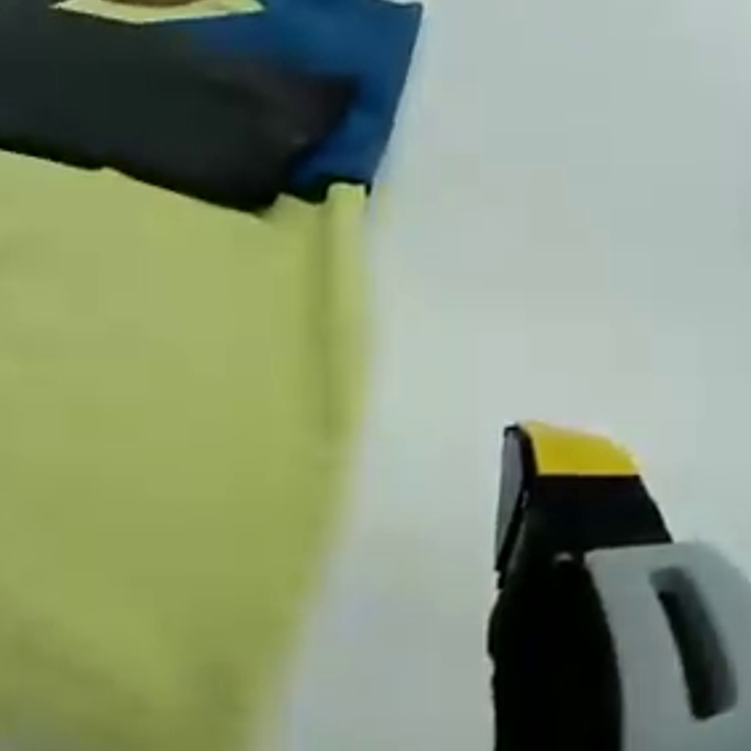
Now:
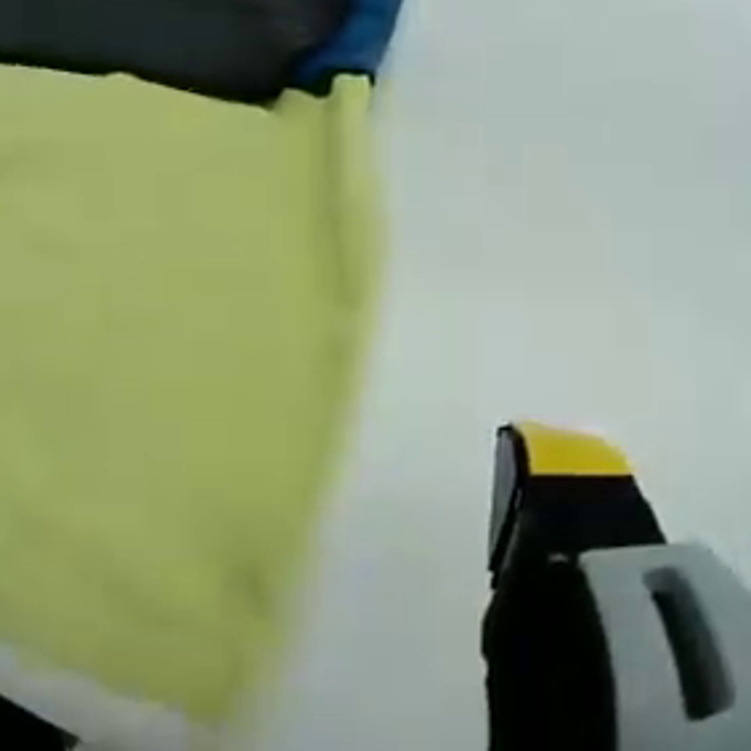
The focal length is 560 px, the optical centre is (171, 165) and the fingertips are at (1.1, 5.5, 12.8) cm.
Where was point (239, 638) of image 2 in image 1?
[218, 726]
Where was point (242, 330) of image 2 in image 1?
[227, 453]
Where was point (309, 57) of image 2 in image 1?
[305, 158]
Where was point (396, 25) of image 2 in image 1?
[396, 119]
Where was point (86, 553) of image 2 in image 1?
[70, 651]
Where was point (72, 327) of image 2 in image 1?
[58, 438]
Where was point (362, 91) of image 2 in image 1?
[357, 199]
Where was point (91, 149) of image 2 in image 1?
[78, 251]
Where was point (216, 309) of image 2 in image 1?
[201, 430]
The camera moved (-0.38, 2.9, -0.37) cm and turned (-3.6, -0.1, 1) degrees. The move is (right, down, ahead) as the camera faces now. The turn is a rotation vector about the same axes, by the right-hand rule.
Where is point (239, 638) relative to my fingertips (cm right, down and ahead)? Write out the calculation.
Match in image 1: (218, 726)
Lens distortion: too large to triangulate
Estimated depth ≈ 11.0 cm
Right of the camera ≈ 1.8 cm
Down from the camera ≈ 12.7 cm
From the fingertips = (right, down, depth) − fingertips = (1.8, 12.7, 11.0) − (1.1, 5.5, 12.8) = (0.7, 7.2, -1.8) cm
Between the fingers? no
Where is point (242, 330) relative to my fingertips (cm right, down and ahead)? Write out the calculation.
Match in image 1: (227, 453)
Lens distortion: too large to triangulate
Estimated depth ≈ 17.2 cm
Right of the camera ≈ 2.3 cm
Down from the camera ≈ 5.2 cm
From the fingertips = (right, down, depth) − fingertips = (2.3, 5.2, 17.2) − (1.1, 5.5, 12.8) = (1.2, -0.3, 4.4) cm
Between the fingers? no
